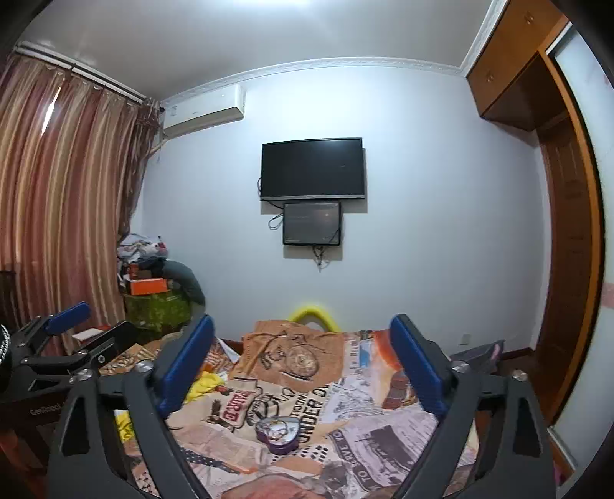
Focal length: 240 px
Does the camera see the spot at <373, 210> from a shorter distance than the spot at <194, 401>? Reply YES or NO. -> NO
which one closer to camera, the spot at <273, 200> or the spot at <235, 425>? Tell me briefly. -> Going with the spot at <235, 425>.
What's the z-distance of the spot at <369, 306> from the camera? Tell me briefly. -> 1.58 m.
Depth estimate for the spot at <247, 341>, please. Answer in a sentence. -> It's roughly 0.84 m from the lens.
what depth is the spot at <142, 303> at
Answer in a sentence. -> The spot at <142, 303> sits about 1.45 m away.
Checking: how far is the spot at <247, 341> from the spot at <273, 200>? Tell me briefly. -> Roughly 1.07 m.
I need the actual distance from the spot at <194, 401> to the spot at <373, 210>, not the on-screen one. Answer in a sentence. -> The distance is about 1.47 m.
